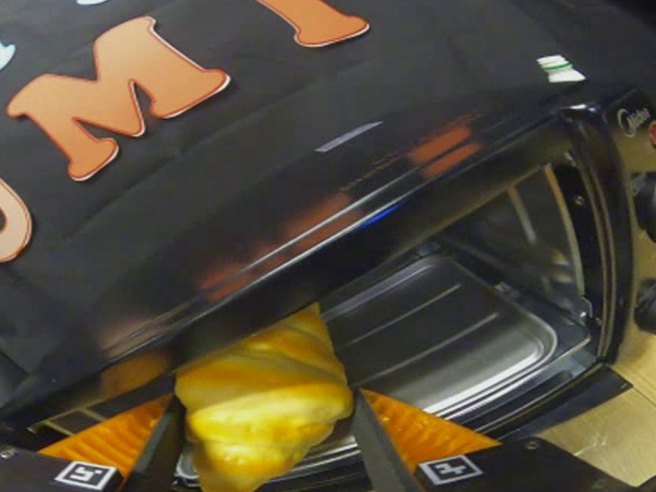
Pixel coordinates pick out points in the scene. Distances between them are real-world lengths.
> Quick check: how far is the spot at pixel (91,447) from the spot at pixel (482,410)? Roughly is fine.
Best guess: 18 centimeters.
> Quick check: how far is the spot at pixel (406,441) from the spot at pixel (95,454)? Roughly is fine.
Best guess: 9 centimeters.
> What's the range from the camera to the spot at pixel (406,441)? Roughly is fine.
The camera is 9 centimeters from the spot at pixel (406,441).
> Which has the lower depth value, the spot at pixel (482,410) or the spot at pixel (95,454)?
The spot at pixel (95,454), I think.
